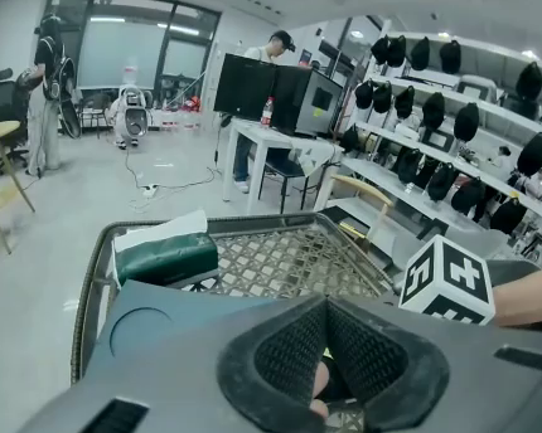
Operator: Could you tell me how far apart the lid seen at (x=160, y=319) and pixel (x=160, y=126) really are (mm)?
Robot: 4119mm
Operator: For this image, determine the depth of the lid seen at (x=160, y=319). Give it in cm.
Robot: 21.2cm
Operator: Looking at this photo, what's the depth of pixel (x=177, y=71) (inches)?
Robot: 127.0in
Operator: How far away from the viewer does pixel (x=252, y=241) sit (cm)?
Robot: 47.8cm
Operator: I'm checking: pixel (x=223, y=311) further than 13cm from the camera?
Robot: yep
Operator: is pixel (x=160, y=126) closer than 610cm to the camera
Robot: yep
